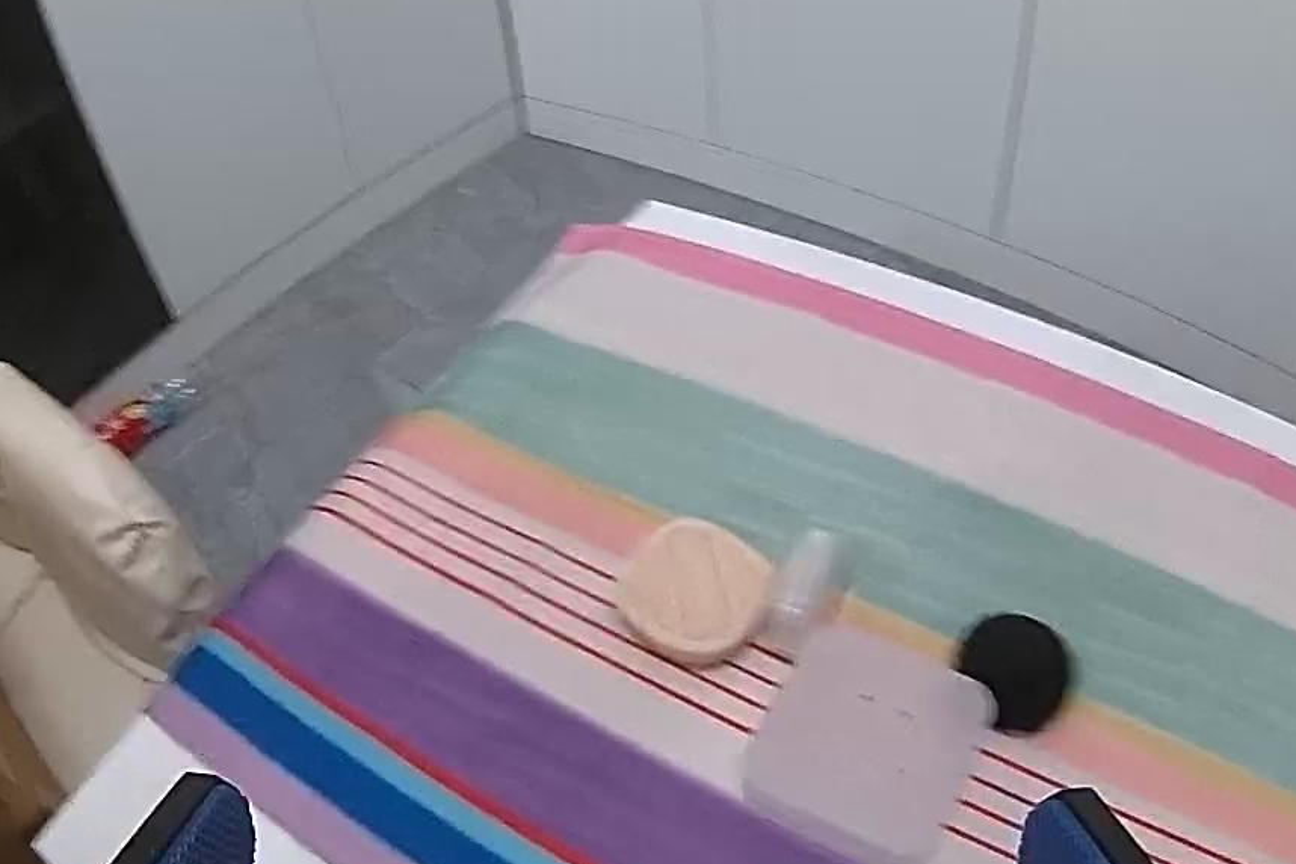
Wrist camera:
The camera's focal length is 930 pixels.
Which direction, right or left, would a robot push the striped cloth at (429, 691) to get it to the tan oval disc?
Right
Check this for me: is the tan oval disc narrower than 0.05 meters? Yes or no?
No
